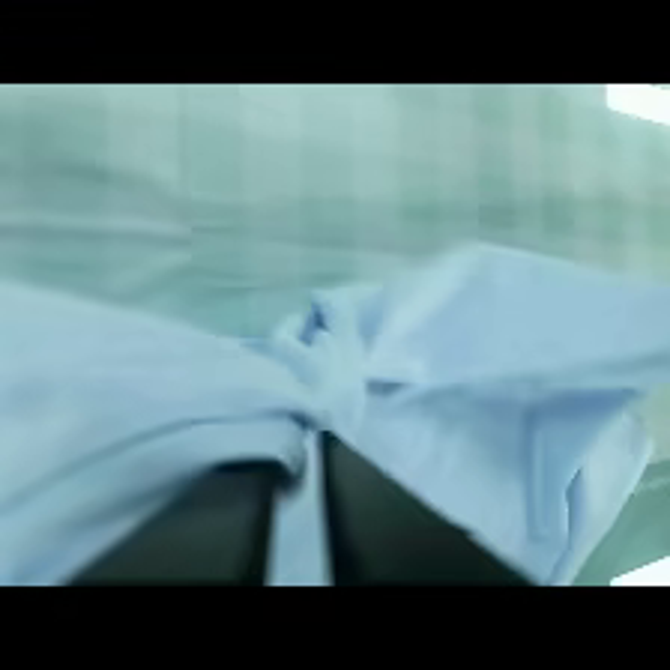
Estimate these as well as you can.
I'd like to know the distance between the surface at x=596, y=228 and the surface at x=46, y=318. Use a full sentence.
The segment joining the surface at x=596, y=228 and the surface at x=46, y=318 has a length of 457 millimeters.
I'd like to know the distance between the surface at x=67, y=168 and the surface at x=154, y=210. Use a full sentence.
The segment joining the surface at x=67, y=168 and the surface at x=154, y=210 has a length of 45 millimeters.
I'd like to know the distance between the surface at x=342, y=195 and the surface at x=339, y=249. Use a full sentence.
The segment joining the surface at x=342, y=195 and the surface at x=339, y=249 has a length of 34 millimeters.
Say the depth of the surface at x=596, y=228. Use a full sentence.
Along the camera's viewing axis, the surface at x=596, y=228 is 596 millimeters out.
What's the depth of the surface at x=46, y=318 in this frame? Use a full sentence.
In camera coordinates, the surface at x=46, y=318 has a depth of 321 millimeters.
